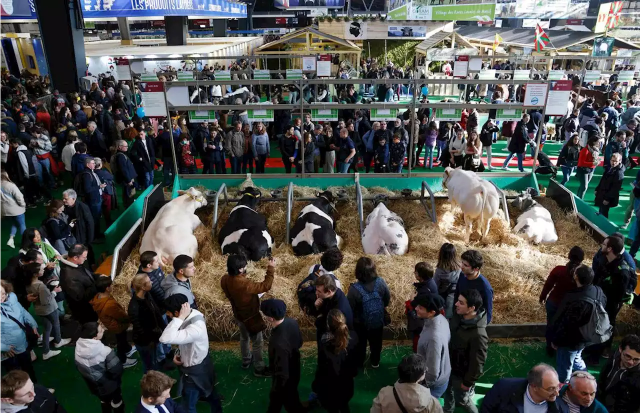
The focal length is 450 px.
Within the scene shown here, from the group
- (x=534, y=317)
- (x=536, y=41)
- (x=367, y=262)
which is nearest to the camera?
(x=367, y=262)

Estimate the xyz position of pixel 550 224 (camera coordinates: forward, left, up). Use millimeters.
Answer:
(7309, -3764, -290)

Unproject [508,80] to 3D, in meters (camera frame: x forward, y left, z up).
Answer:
(7.56, -3.18, 2.13)

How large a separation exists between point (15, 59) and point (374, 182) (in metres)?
25.1

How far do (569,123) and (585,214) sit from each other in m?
5.38

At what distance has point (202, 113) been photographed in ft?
26.2

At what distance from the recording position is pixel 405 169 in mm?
11609

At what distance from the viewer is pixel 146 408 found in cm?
306

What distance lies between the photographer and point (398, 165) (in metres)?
10.2

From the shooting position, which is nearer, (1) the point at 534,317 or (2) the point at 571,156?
(1) the point at 534,317

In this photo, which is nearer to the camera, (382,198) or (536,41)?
(382,198)

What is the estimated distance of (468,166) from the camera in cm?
1047

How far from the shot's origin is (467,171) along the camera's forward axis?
7.89 m

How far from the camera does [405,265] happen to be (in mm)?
6273

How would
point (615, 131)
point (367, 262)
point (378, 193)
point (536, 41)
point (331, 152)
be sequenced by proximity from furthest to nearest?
point (536, 41) > point (615, 131) > point (331, 152) > point (378, 193) > point (367, 262)

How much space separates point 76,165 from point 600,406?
8935 millimetres

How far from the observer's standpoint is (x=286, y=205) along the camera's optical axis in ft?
26.7

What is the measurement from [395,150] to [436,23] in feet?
79.4

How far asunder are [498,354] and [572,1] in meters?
55.9

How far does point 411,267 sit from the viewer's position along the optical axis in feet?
20.5

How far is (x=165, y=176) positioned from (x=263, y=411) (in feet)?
23.8

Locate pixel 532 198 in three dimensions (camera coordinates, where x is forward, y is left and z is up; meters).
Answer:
(8.07, -3.84, 0.14)

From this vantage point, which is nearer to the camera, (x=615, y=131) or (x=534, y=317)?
(x=534, y=317)
